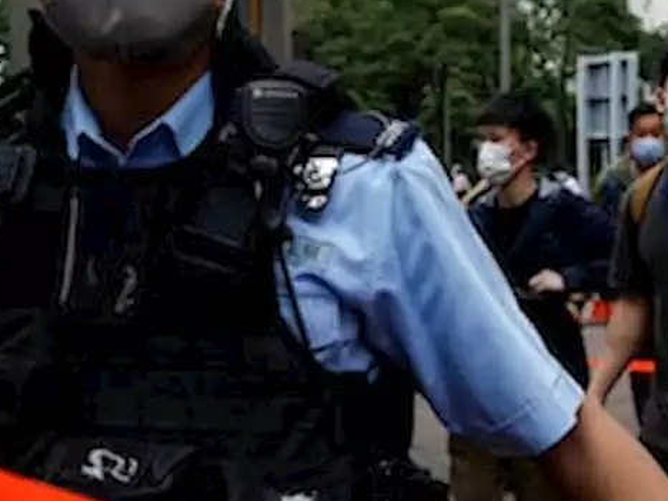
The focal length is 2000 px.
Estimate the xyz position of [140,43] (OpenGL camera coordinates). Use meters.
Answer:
(-0.21, 0.23, -2.21)

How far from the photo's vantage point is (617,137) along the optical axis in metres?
19.7

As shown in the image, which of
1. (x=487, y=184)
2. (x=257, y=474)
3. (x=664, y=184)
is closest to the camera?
(x=257, y=474)

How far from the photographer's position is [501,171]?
7.17m

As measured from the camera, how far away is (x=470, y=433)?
7.06 ft

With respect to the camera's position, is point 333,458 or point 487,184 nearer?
point 333,458

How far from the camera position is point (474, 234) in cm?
222

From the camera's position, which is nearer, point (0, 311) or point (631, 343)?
point (0, 311)

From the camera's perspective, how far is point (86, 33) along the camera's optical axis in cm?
221

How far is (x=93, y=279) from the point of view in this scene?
2116 millimetres

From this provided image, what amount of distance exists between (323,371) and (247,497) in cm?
17

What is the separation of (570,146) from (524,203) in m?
50.3

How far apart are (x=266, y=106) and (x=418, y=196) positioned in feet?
0.62

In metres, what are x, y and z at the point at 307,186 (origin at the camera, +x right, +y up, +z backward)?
(-0.03, 0.07, -2.13)

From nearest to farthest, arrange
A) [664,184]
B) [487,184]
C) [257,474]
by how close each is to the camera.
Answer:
[257,474] → [664,184] → [487,184]

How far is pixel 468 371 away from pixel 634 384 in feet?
20.0

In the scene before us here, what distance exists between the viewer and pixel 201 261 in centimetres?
206

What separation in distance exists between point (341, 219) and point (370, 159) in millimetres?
76

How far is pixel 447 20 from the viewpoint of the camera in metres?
45.7

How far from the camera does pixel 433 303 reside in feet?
7.07

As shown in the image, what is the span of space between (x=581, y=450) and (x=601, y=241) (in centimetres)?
491

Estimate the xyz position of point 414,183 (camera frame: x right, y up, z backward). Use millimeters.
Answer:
(87, 72, -2150)
